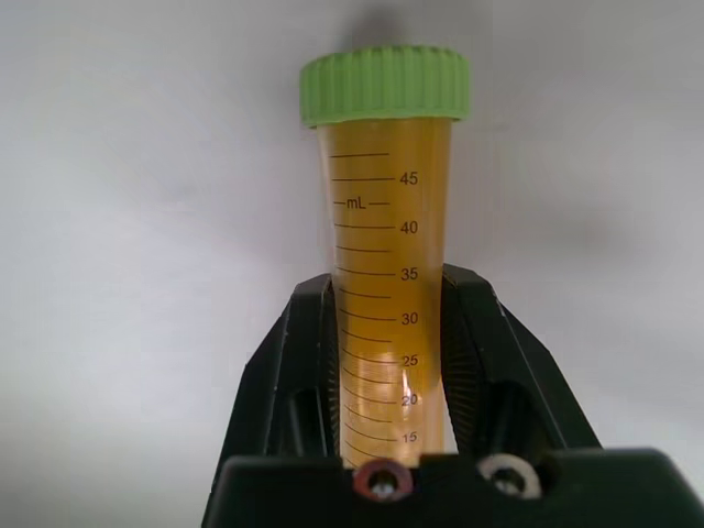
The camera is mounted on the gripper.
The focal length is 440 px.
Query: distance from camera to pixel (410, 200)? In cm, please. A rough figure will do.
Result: About 8 cm.
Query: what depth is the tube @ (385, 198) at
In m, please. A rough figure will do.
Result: Approximately 0.08 m.
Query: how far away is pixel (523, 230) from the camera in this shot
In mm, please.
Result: Estimated at 106 mm.
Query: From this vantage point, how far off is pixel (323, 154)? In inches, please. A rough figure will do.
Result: I'd say 3 in.
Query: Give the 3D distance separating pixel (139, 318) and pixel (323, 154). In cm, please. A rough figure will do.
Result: Roughly 9 cm in a straight line.
